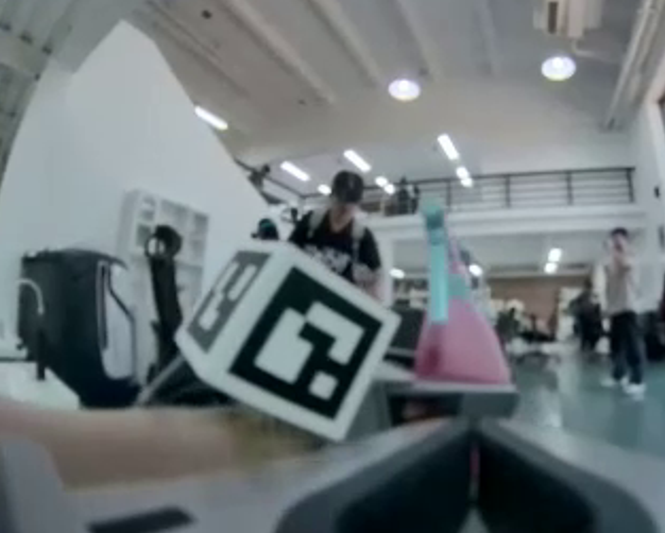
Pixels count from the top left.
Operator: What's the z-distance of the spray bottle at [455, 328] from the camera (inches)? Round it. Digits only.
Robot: 8
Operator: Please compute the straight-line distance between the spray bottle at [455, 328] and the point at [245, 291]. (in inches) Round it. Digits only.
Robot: 5
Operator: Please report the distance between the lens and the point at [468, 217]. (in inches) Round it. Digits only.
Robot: 219
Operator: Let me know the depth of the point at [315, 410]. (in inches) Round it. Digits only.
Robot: 5
